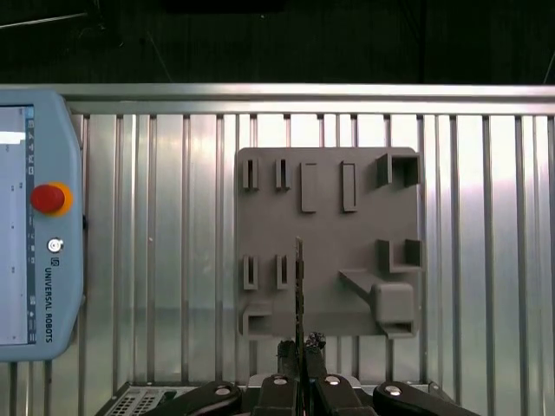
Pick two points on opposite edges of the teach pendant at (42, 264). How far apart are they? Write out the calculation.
True size ~ 29.1 cm
Edge pixels: (42, 90), (42, 360)
Size in pixels = 360 - 90 = 270 px
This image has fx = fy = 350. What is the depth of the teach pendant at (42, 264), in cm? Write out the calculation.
Depth = focal length * true size / size in pixels = 350 * 29.1 / 270 = 37.7 cm
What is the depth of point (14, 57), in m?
1.19
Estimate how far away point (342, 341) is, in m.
0.40
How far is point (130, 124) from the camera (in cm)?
40.2
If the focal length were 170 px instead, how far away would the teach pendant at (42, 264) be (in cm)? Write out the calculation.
Depth = focal length * true size / size in pixels = 170 * 29.1 / 270 = 18.3 cm
